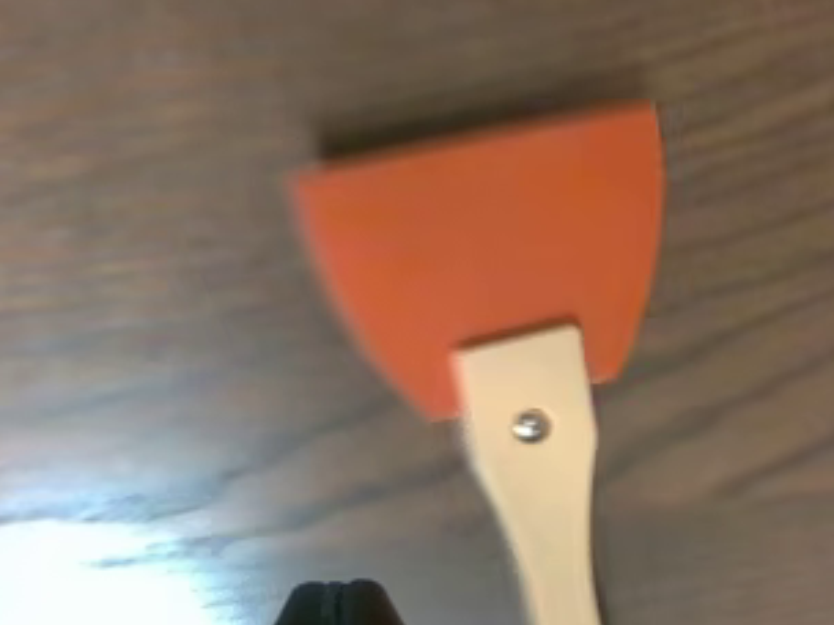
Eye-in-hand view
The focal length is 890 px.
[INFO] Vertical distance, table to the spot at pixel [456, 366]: 2.4 cm
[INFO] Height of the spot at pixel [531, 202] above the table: 2.7 cm
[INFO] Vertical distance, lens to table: 24.8 cm
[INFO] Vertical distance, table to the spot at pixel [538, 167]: 2.6 cm
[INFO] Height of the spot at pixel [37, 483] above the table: 0.0 cm
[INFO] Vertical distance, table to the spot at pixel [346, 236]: 2.5 cm
